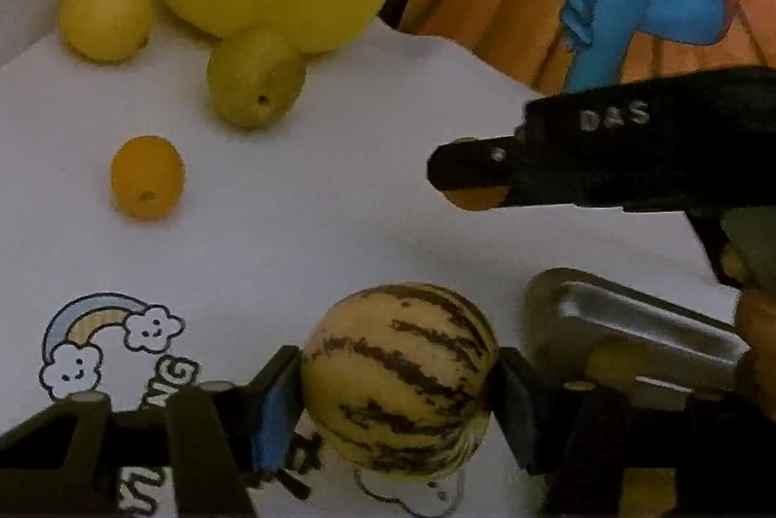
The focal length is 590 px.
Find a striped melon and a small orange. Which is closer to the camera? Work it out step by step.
Striped melon: pixel (398, 361), depth ≈ 12.7 cm
Small orange: pixel (150, 173), depth ≈ 22.3 cm
Comparison: 12.7 < 22.3
Closer: striped melon
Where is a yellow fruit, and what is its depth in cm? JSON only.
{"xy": [105, 10], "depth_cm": 29.2}
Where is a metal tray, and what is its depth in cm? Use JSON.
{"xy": [572, 311], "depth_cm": 28.8}
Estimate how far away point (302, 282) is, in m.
0.24
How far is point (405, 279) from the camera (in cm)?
27.1
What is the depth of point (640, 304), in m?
0.30
